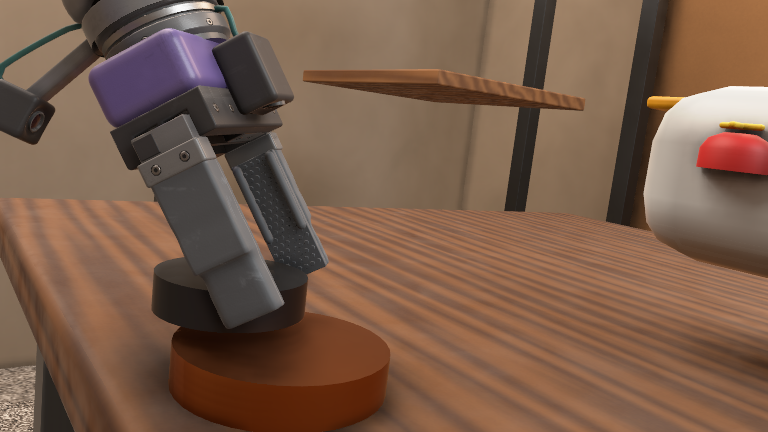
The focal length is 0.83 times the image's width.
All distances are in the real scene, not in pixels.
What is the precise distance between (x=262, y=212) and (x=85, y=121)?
5.914 ft

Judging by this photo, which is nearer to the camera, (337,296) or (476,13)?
(337,296)

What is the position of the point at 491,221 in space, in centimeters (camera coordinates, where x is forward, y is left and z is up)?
(108.7, -18.3, -0.9)

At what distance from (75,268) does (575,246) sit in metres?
0.67

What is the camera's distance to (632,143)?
1786mm

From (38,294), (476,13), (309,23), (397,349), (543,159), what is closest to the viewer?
(397,349)

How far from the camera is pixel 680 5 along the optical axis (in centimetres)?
175.2

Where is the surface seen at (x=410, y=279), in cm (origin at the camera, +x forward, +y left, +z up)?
(59.2, -2.5, -5.9)

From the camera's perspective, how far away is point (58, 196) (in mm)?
1937

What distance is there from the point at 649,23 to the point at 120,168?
163.6 cm

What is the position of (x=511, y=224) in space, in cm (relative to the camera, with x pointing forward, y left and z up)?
(107.9, -21.6, -1.4)

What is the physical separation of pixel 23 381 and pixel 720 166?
6.579 feet

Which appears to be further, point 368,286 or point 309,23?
point 309,23

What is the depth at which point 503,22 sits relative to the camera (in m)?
2.72

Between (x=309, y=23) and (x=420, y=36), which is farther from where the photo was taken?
(x=420, y=36)

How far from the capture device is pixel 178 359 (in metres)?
0.29

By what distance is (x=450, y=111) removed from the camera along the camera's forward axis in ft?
9.11

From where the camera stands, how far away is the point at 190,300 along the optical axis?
30.3 centimetres

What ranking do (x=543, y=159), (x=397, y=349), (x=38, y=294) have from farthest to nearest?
(x=543, y=159) > (x=38, y=294) > (x=397, y=349)

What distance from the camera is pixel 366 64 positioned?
2487mm

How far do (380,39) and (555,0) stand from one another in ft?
2.41

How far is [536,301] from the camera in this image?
56.6 centimetres

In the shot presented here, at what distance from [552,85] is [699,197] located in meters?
2.18
